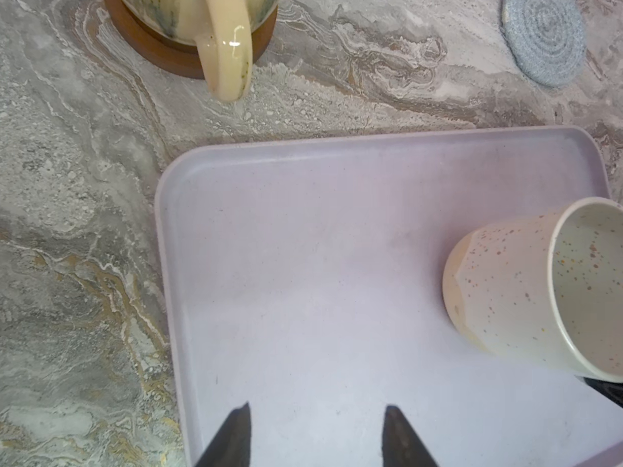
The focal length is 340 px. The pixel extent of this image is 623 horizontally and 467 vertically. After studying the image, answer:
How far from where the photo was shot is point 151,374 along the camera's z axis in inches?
7.73

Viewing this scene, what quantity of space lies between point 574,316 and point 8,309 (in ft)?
1.108

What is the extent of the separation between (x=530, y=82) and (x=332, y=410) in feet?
1.054

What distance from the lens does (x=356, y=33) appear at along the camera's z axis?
265mm

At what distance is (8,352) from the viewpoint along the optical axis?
0.587 feet

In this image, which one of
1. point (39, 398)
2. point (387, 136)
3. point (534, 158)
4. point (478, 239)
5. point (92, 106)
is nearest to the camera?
point (39, 398)

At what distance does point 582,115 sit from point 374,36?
0.756 feet

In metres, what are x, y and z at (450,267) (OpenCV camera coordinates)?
(0.099, 0.023, 0.241)

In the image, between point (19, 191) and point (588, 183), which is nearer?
point (19, 191)

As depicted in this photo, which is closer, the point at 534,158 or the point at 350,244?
the point at 350,244

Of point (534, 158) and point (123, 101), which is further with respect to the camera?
point (534, 158)

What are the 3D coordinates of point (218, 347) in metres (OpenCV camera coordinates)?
(-0.055, 0.063, 0.206)

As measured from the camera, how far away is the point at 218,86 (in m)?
0.163

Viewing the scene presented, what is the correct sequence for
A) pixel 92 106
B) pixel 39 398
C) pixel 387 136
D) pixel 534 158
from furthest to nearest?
pixel 534 158, pixel 387 136, pixel 92 106, pixel 39 398

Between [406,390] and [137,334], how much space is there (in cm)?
17.7

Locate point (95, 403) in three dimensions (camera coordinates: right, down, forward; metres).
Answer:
(-0.116, 0.086, 0.187)

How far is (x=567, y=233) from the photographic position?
21.8 cm

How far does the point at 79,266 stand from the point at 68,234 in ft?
0.060

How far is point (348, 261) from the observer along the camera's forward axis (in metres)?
0.237

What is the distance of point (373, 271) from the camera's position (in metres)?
0.242

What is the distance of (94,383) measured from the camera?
0.617 feet

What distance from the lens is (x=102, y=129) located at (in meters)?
0.204

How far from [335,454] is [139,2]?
26.2cm
